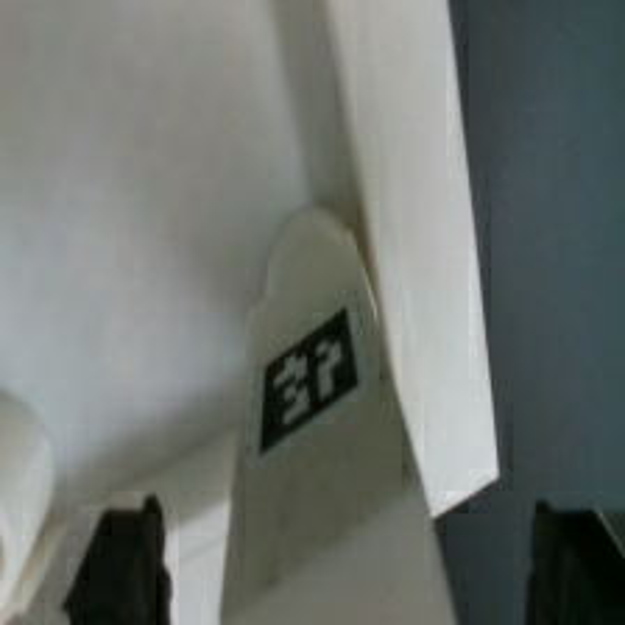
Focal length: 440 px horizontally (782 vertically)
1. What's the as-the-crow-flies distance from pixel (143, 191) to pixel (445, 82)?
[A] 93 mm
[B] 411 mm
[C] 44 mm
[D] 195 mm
A
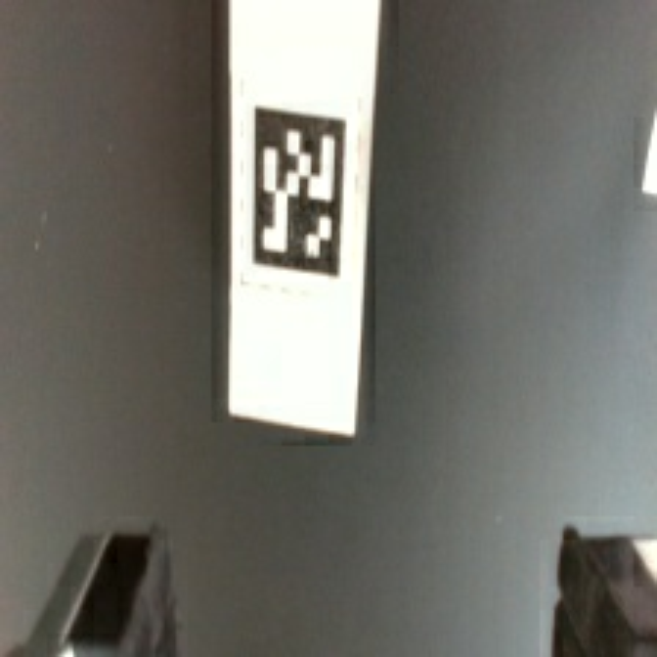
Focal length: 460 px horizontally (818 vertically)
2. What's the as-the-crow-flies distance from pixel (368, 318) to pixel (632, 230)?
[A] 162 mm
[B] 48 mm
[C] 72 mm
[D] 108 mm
C
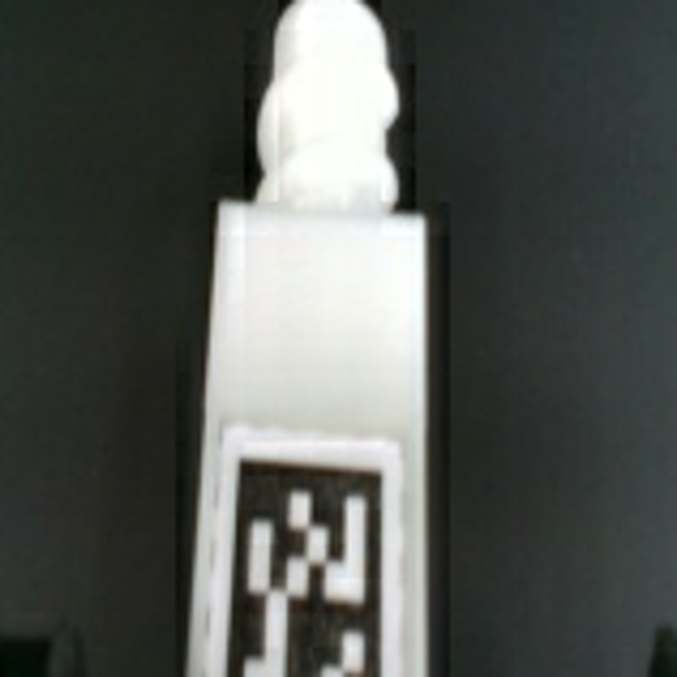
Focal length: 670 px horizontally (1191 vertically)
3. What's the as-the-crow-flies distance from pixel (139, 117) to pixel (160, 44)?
10 mm
